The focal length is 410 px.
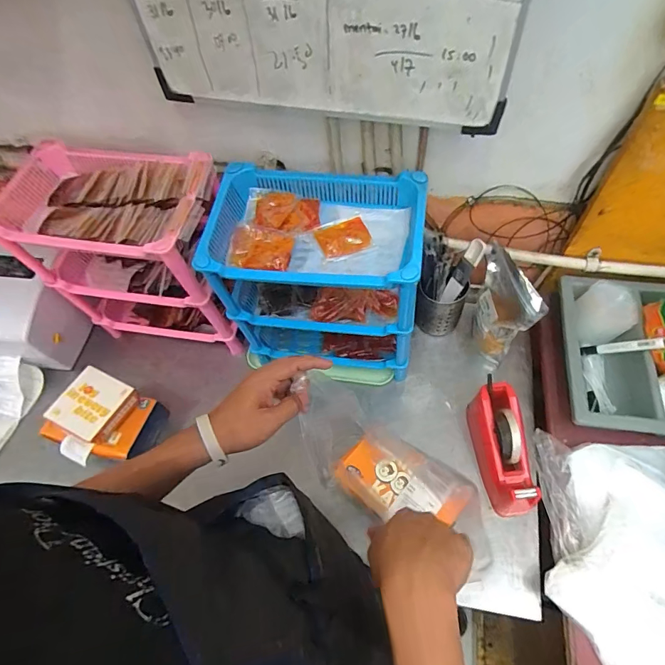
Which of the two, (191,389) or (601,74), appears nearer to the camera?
(601,74)

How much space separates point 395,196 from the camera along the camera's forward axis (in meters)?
0.626

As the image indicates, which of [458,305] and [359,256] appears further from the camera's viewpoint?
[458,305]

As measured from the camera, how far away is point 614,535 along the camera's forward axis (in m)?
0.582

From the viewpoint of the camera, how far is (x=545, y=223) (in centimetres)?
71.3

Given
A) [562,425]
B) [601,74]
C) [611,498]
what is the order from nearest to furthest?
1. [601,74]
2. [611,498]
3. [562,425]

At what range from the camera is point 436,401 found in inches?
31.02

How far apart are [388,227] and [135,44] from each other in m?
0.426

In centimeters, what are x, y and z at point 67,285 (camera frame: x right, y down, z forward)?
(-46.4, -8.1, 76.7)

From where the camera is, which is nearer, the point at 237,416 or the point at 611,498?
the point at 237,416

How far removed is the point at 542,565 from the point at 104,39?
99.0cm

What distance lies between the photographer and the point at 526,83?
0.531 metres

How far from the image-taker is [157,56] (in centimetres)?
60.4

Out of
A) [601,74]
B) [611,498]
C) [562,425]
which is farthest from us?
[562,425]

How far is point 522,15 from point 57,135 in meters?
0.792

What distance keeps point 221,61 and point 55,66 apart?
0.994 feet

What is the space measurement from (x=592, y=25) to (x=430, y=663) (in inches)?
26.64

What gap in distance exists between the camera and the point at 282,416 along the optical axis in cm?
44.5

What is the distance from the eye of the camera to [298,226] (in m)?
0.640

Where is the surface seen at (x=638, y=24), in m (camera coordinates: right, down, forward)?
(0.366, -0.366, 0.476)

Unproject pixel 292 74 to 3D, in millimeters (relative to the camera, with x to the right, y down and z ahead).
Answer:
(-50, -343, 563)

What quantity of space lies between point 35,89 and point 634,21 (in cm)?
88.7

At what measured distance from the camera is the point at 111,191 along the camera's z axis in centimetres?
68.6
